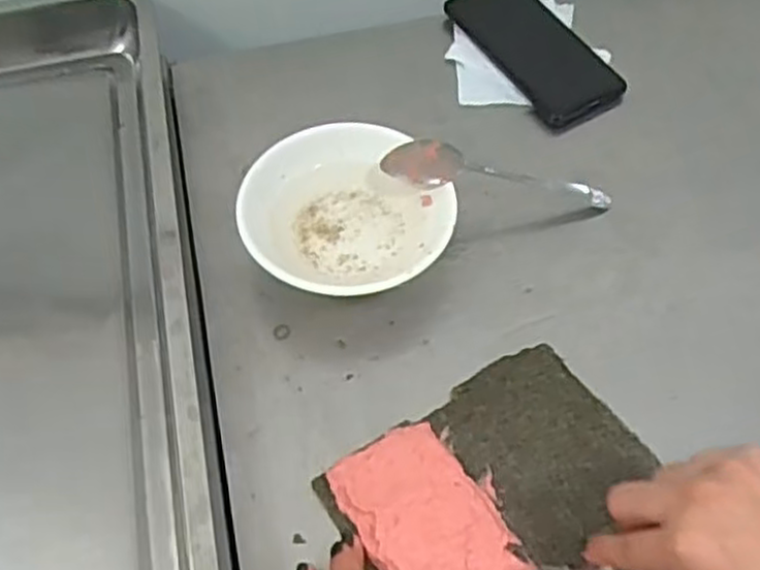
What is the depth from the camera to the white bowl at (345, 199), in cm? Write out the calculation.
Edge pixels: (235, 209), (458, 209)
True size across the line of sight ≈ 15.5 cm
Apparent size = 458 - 235 = 223 px
Focal length ≈ 780 px
Depth = focal length · true size / apparent size = 780 · 15.5 / 223 = 54.2 cm
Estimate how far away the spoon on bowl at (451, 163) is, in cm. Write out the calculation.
Edge pixels: (379, 163), (608, 196)
True size across the line of sight ≈ 16.7 cm
Apparent size = √((608 - 379)² + (196 - 163)²) = 231 px
Depth = focal length · true size / apparent size = 780 · 16.7 / 231 = 56.4 cm
